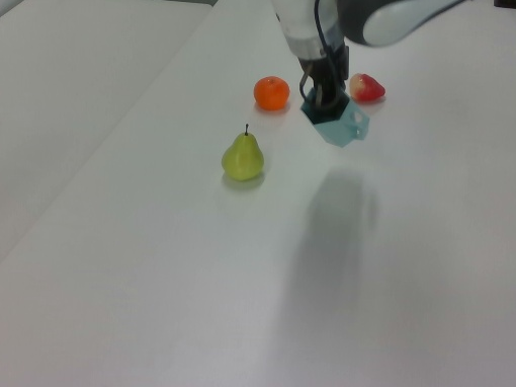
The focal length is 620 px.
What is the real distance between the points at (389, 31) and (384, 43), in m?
0.021
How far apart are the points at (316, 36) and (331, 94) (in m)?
0.168
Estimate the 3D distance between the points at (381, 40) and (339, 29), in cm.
12.8
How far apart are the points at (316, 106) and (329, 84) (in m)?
0.041
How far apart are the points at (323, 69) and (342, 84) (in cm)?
10.5
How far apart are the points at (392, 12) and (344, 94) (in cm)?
31.6
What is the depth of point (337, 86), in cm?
100.0
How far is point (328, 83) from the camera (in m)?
0.980
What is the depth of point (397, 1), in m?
0.743
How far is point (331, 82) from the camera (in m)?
0.989
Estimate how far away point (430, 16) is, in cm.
77.4
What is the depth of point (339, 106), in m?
1.053
